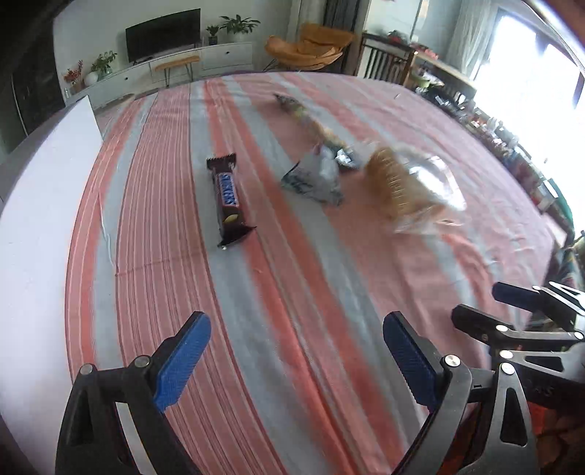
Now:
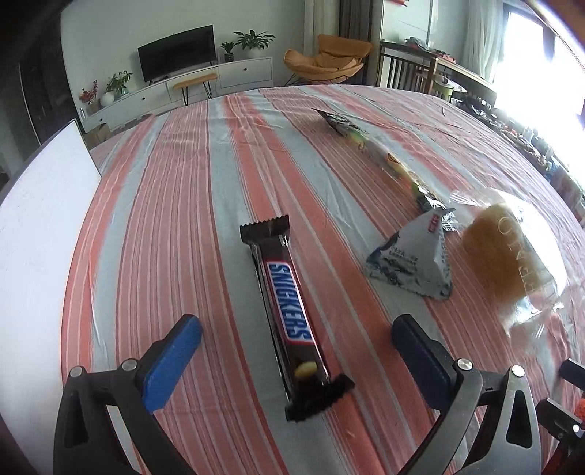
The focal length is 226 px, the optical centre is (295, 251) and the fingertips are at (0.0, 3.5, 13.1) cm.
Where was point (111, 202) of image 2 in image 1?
[115, 157]
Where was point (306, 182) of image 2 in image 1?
[255, 140]
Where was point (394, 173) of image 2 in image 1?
[315, 132]
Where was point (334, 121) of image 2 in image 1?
[284, 102]
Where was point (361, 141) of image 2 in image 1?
[300, 115]
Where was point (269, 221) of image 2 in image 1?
[224, 157]
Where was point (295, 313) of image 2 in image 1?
[230, 193]
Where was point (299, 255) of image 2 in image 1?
[241, 178]
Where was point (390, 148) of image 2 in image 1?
[323, 119]
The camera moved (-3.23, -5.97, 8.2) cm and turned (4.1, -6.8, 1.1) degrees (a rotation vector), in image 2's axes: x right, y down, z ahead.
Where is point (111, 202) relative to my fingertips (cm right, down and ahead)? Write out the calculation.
Match in image 1: (115, 157)
Lens distortion: too large to triangulate
Depth by eye: about 18.0 cm
Right of the camera: about -20.1 cm
Down from the camera: about -5.3 cm
From the fingertips = (right, down, depth) - fingertips = (-20.1, -5.3, 18.0) - (0.0, 3.5, 13.1) = (-20.1, -8.8, 4.9) cm
Would the fingertips close on that exact spot? no
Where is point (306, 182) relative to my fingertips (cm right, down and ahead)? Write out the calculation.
Match in image 1: (255, 140)
Lens distortion: too large to triangulate
Depth by eye: about 18.3 cm
Right of the camera: about 0.9 cm
Down from the camera: about -5.8 cm
From the fingertips = (right, down, depth) - fingertips = (0.9, -5.8, 18.3) - (0.0, 3.5, 13.1) = (0.9, -9.3, 5.2) cm
Would the fingertips close on that exact spot? no
